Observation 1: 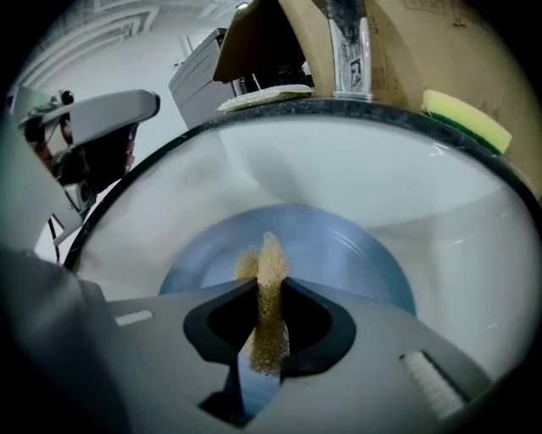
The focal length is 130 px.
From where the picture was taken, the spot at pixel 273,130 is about 145 mm away.
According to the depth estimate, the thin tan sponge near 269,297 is 91 mm from the camera.
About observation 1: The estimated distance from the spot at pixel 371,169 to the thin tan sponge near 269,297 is 151 mm.
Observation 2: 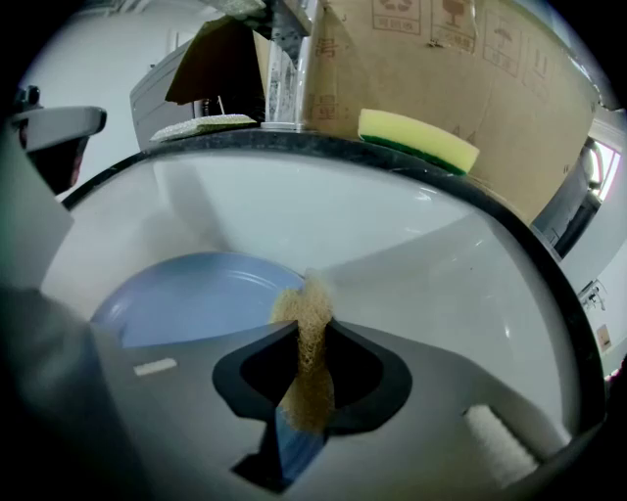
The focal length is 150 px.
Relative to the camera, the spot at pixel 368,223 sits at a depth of 116 mm.
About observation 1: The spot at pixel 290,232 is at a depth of 175 mm.
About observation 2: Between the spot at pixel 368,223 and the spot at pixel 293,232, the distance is 71 mm.
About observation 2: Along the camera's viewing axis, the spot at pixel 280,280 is 163 mm out.
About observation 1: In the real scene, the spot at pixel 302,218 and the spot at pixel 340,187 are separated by 66 mm, point to point.
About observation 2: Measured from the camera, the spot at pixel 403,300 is 127 mm away.
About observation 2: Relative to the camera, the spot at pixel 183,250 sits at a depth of 173 mm.
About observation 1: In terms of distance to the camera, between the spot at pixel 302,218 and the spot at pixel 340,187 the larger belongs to the spot at pixel 302,218.
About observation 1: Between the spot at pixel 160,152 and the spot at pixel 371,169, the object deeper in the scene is the spot at pixel 160,152.
